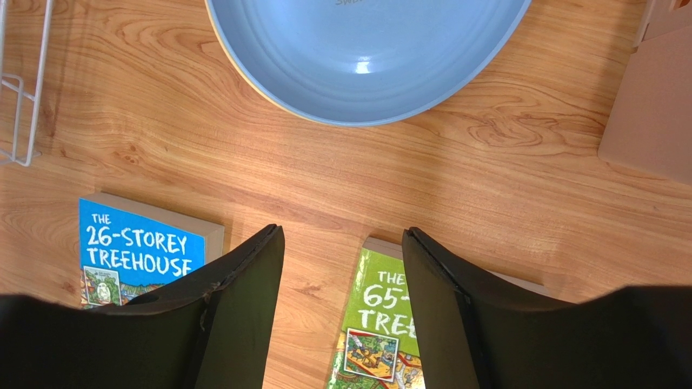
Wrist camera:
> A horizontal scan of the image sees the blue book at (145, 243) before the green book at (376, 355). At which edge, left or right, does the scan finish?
right
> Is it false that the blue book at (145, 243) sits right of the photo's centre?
yes
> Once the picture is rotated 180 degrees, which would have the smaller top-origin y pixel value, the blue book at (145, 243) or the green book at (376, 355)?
the green book
